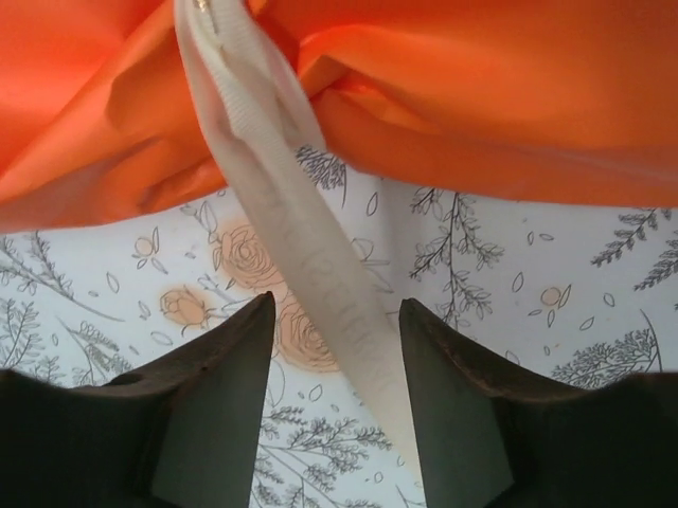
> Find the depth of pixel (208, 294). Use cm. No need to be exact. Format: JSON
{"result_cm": 17}
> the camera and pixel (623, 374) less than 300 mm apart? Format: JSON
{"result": true}
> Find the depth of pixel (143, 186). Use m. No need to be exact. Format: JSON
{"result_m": 0.13}
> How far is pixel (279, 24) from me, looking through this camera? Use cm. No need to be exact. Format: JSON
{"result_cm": 10}
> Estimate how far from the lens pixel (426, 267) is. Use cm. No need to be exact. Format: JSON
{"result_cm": 16}
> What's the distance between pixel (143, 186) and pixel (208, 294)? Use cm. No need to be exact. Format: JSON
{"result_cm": 6}
